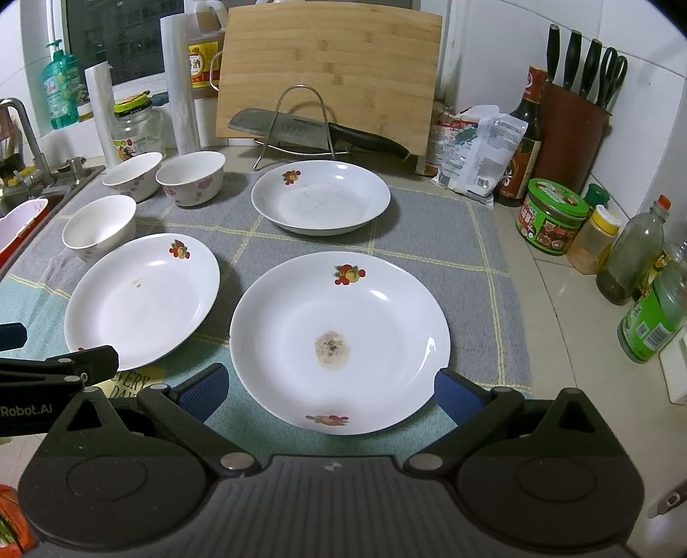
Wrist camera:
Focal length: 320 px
<question>Would you say pixel (123,145) is behind pixel (140,330), depth-wise, from the camera's view? True or false?</question>
<answer>true</answer>
<question>Can you tell how far the bamboo board at pixel (331,73) is from the camera in centimeters? Digits only.</question>
<answer>41.1</answer>
<question>Find a brown stain. Give the pixel, then the depth in centimeters.</question>
<answer>(339,339), 27.6 cm</answer>
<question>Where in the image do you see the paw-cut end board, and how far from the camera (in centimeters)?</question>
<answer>can't see any paw-cut end board</answer>
